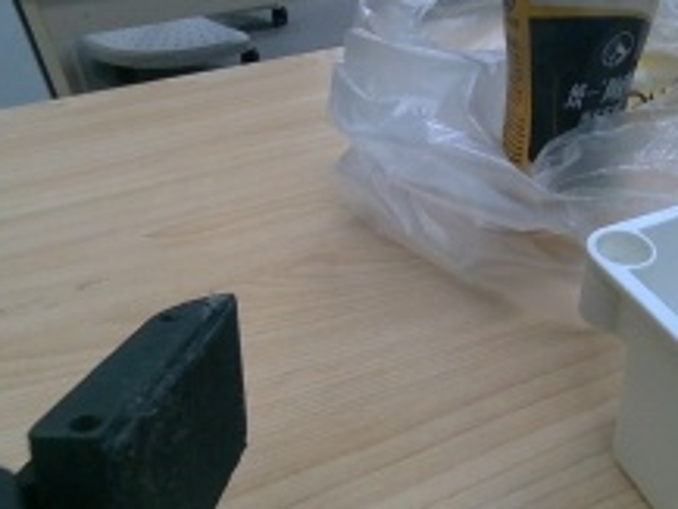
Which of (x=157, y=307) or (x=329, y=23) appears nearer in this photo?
(x=157, y=307)

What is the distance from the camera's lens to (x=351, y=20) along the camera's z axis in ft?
7.142

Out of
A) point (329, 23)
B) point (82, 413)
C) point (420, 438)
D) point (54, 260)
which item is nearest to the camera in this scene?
point (82, 413)

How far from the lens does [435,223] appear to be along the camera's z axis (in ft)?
0.878

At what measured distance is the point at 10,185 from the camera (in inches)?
15.40

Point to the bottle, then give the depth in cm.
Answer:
(579, 39), 23.6 cm

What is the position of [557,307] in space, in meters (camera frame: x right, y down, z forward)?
(0.091, 0.022, 0.271)

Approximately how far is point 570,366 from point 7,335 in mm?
230

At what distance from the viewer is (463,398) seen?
24.6cm

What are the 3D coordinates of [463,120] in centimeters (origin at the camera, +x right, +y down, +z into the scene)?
(4.7, -5.0, 25.3)

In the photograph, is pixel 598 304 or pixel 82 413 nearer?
pixel 82 413

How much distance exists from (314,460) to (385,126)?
0.120 m

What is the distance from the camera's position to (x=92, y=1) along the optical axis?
4.412 feet

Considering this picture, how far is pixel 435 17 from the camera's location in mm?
354

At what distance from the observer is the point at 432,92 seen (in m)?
0.266

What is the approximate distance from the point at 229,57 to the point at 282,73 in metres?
1.558

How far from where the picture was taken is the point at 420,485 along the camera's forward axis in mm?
220

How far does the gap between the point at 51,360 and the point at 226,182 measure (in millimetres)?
134
